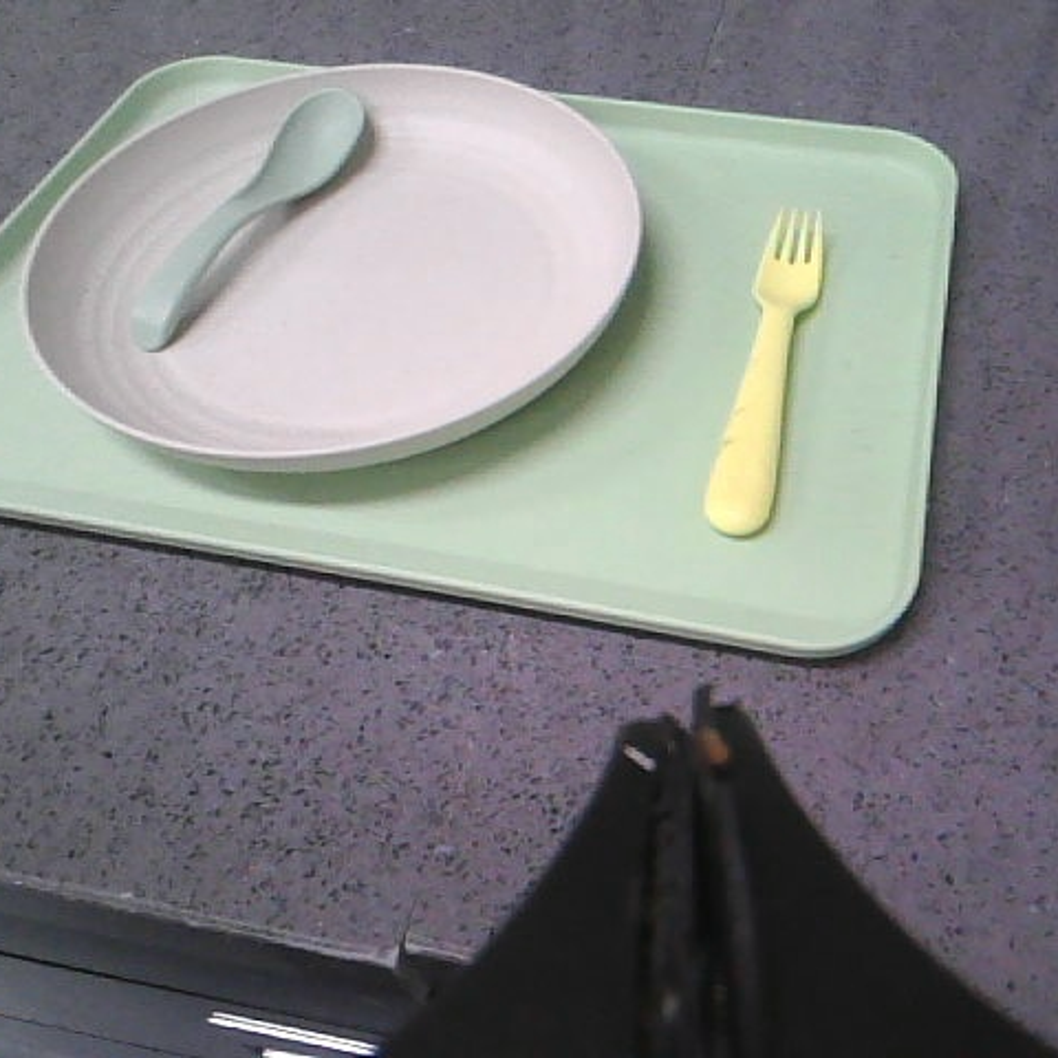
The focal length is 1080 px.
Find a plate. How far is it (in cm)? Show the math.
Position in the image: (402, 307)
Opposite edges: (31, 345), (636, 194)
Size in the image = √((636 − 31)² + (345 − 194)²) = 624 px
True size ≈ 22.0 cm
Depth = focal length × true size / size in the image = 1080 × 22.0 / 624 = 38.1 cm
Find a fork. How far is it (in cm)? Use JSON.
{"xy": [741, 494], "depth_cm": 35.5}
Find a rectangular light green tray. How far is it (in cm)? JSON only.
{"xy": [558, 512], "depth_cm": 36.2}
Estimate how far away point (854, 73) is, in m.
0.519
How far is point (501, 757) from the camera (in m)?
0.311
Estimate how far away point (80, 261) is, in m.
0.415
